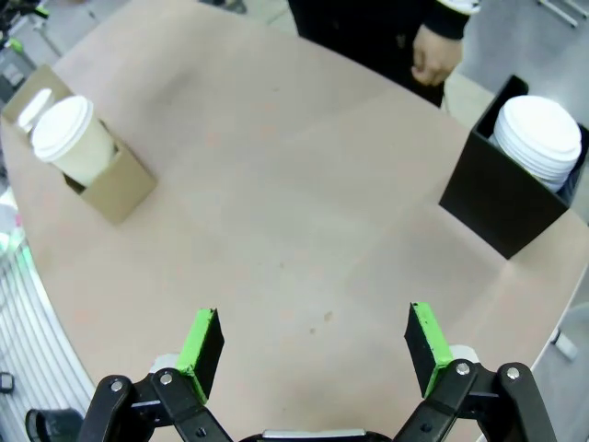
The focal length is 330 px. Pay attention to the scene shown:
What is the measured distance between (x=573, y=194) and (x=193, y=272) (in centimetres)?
41.4

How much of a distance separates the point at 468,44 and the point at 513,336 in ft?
6.579

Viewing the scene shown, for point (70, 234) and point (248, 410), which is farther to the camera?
point (70, 234)

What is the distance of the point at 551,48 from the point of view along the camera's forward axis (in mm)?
1542

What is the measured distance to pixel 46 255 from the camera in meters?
0.447

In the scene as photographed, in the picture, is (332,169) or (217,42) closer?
(332,169)

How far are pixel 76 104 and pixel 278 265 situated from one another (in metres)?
0.308

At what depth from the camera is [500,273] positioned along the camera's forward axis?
12.99 inches

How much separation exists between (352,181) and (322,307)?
155mm

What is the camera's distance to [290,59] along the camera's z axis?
1.661 feet

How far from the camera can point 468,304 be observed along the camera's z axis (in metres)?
0.325

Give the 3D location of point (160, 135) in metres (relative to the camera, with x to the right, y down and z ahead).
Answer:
(-0.213, -0.146, 0.489)

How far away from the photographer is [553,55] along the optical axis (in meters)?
1.514

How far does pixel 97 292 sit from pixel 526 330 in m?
0.547

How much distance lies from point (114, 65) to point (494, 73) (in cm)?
185.9

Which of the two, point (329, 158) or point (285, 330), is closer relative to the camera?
point (285, 330)

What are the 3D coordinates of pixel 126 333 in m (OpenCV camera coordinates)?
(-0.214, 0.135, 0.376)

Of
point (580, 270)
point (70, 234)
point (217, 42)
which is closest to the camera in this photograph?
point (580, 270)

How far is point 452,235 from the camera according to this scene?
1.171ft

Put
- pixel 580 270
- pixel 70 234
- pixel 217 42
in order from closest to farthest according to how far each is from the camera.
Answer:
pixel 580 270 < pixel 70 234 < pixel 217 42

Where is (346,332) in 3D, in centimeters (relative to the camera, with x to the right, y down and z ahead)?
(5.4, 11.0, 33.8)

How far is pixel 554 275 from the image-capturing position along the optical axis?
315 mm

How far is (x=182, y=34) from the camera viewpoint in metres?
0.601
